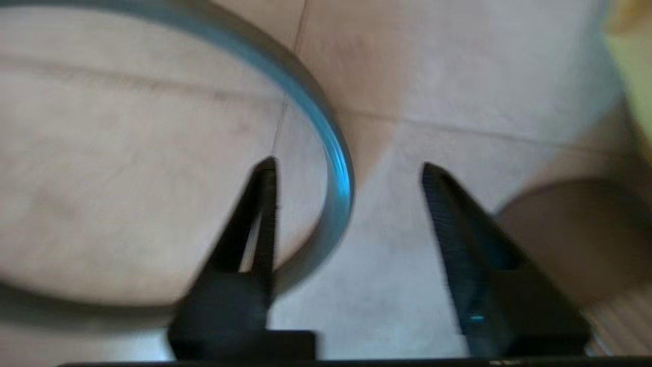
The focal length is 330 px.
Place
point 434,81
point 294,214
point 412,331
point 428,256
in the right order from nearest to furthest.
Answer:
point 434,81 → point 294,214 → point 428,256 → point 412,331

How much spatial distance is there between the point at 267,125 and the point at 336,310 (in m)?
0.245

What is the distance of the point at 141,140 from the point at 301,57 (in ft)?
0.308

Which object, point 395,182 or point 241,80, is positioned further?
point 395,182

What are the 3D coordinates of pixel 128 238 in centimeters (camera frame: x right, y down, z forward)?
(-13.1, 3.5, 21.4)

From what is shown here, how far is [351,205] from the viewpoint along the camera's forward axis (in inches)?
8.42

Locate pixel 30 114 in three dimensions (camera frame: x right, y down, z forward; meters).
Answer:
(-0.136, -0.032, 0.149)

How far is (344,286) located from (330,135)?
19.6cm

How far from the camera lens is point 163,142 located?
0.575ft

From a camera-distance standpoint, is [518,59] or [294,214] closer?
[518,59]

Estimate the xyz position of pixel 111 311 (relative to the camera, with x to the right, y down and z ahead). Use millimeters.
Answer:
(-170, 100, 256)

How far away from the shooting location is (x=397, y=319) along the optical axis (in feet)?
1.358

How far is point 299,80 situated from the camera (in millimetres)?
160

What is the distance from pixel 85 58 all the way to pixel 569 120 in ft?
0.990

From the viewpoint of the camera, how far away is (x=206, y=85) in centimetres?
16.0

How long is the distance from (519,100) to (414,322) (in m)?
0.320

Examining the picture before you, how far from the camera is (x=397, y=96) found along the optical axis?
192 mm

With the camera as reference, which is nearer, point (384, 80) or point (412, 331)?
point (384, 80)

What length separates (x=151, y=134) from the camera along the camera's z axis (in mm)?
170

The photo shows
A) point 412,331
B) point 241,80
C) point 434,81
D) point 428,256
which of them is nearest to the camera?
point 241,80

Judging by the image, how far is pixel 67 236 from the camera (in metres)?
0.201

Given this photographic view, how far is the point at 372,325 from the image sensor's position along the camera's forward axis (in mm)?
407

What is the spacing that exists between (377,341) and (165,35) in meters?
0.432
